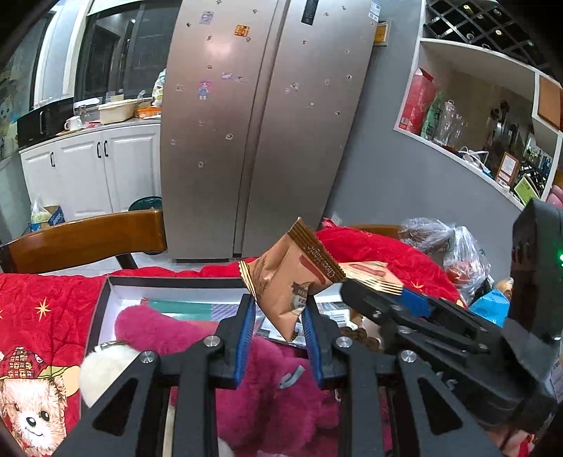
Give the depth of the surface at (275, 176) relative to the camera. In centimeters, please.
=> 103.2 cm
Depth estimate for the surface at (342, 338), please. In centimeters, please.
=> 8.0 cm
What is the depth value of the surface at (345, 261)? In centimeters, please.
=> 32.0 cm
